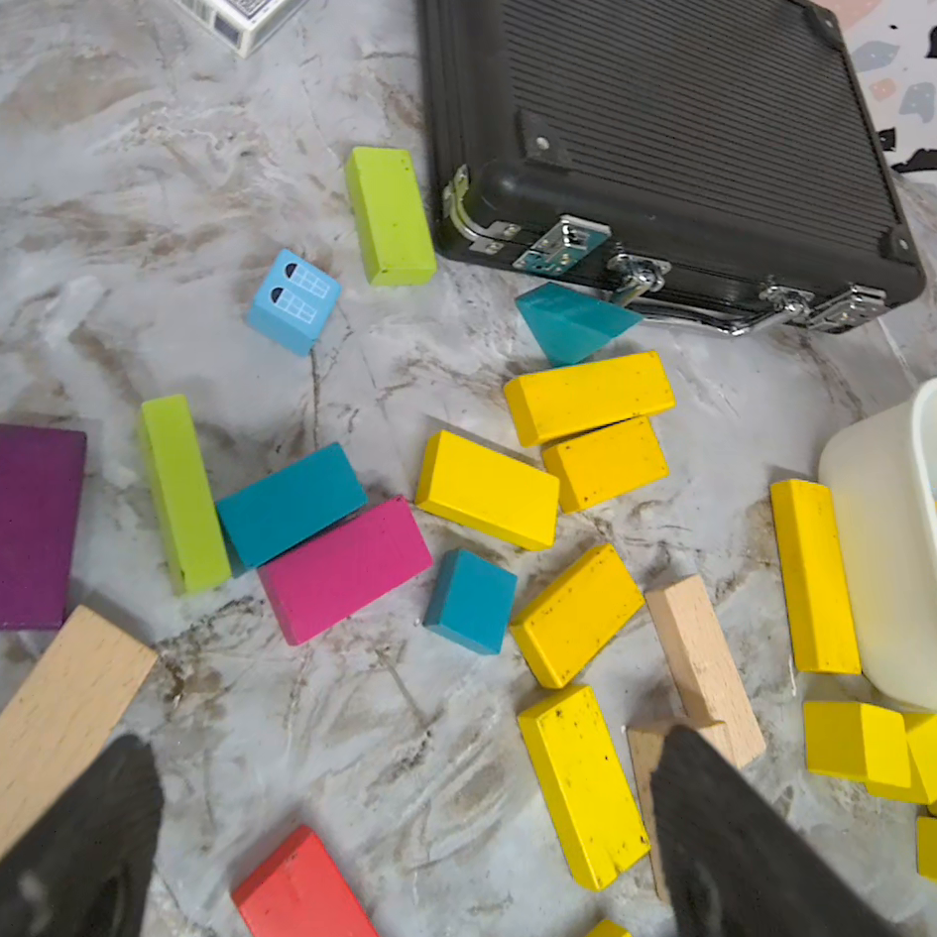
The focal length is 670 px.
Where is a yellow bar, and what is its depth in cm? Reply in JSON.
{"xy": [586, 785], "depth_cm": 25.4}
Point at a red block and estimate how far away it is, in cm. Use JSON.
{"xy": [301, 899], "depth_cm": 20.5}
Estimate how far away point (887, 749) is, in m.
0.30
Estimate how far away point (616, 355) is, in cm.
35.4
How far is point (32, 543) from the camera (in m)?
0.21
